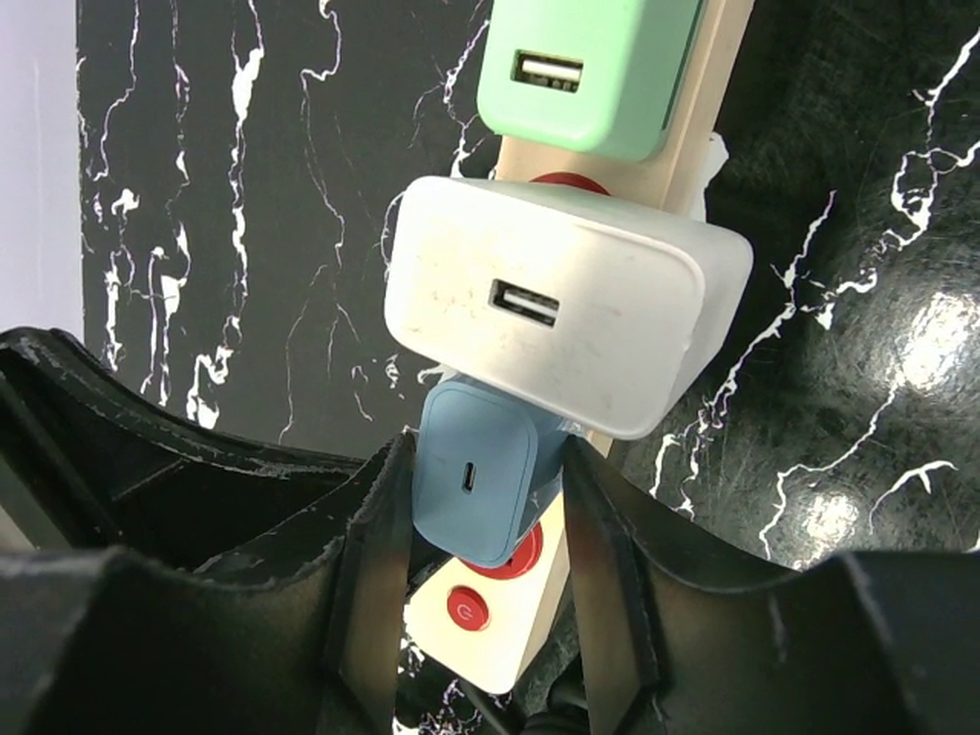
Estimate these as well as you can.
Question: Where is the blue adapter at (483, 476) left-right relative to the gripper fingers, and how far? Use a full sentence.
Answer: The arm's lateral step to align the jaws with the blue adapter at (483, 476) is 0.1 centimetres left.

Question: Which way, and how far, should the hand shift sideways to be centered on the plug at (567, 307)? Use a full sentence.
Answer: The horizontal offset in the image from the tool tip to the plug at (567, 307) is 1.3 centimetres right.

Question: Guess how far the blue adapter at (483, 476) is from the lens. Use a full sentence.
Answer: The camera is separated from the blue adapter at (483, 476) by 13.1 centimetres.

